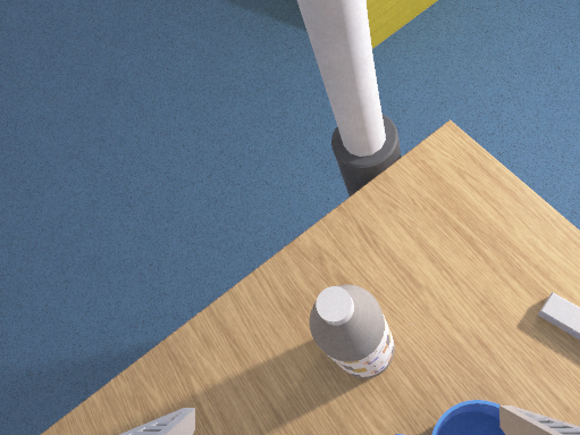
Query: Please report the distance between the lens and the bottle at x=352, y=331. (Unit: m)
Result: 0.448 m.
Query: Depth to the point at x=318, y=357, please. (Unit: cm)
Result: 60.7 cm.
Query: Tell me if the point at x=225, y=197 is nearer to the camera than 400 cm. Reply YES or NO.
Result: YES.
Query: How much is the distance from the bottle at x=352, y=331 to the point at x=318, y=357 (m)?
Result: 0.173 m.
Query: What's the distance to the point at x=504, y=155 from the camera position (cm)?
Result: 158.9 cm.
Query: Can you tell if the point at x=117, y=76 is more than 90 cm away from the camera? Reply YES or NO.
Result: YES.
